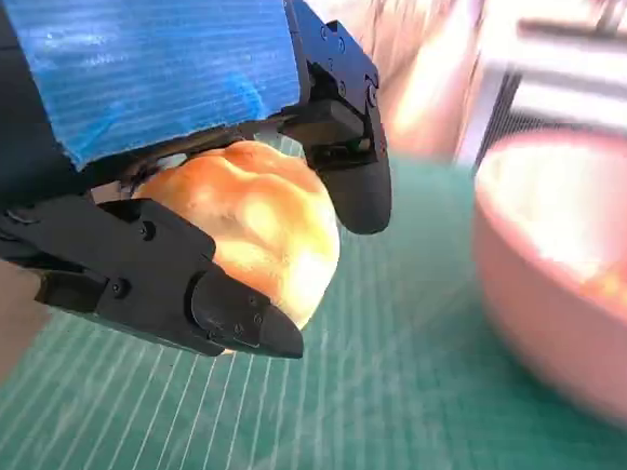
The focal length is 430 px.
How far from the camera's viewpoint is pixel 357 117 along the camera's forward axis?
13.9 cm

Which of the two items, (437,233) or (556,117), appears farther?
(556,117)

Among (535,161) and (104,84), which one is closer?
(104,84)

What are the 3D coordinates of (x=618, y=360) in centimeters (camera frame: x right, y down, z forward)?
(11.5, 4.7, 16.0)

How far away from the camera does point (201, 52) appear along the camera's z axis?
6.6cm

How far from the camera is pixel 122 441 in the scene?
0.597 feet

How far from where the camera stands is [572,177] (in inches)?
11.45

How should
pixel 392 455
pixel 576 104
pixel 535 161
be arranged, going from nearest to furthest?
1. pixel 392 455
2. pixel 535 161
3. pixel 576 104

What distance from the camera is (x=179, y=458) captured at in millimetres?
179

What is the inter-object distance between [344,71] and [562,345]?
0.470ft

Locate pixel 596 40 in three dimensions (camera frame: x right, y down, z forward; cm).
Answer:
(68.9, -47.4, 102.3)

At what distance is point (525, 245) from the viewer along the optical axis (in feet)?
0.57

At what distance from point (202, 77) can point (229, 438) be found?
0.17m

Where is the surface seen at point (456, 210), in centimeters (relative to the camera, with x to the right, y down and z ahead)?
(12.7, -2.2, 37.7)

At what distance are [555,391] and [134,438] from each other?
0.21 metres

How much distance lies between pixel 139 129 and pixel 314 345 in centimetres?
19.5

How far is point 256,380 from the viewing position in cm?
21.5

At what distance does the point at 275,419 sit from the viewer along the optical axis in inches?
7.84

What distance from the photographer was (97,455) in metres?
0.18

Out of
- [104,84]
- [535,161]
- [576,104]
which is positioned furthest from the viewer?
[576,104]

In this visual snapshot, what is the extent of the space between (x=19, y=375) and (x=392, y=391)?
0.601 feet

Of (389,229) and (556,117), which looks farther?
(556,117)
